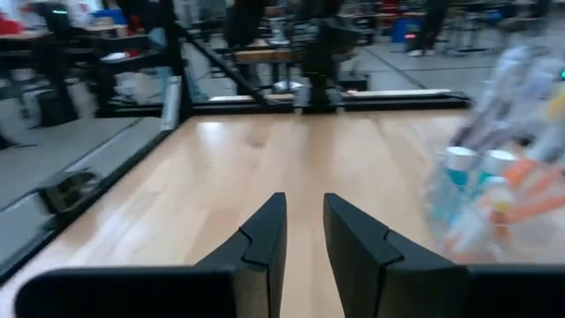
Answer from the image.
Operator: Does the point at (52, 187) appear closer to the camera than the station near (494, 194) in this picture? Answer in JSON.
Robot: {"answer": false}
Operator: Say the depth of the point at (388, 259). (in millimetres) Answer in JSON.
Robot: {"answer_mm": 60}
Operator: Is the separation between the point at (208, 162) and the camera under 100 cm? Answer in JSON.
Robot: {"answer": true}
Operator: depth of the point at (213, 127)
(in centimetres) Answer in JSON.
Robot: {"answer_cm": 69.2}
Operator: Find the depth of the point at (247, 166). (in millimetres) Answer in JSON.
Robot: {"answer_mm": 507}
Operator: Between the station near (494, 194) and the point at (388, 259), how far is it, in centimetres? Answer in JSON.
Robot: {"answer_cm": 16.0}
